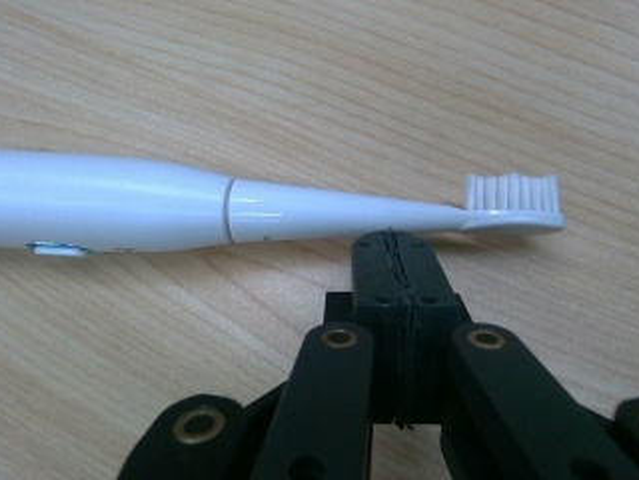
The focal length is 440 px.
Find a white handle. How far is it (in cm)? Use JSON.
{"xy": [64, 205], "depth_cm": 10.4}
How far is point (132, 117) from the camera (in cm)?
13.3
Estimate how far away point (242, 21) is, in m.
0.15
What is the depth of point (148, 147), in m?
0.13
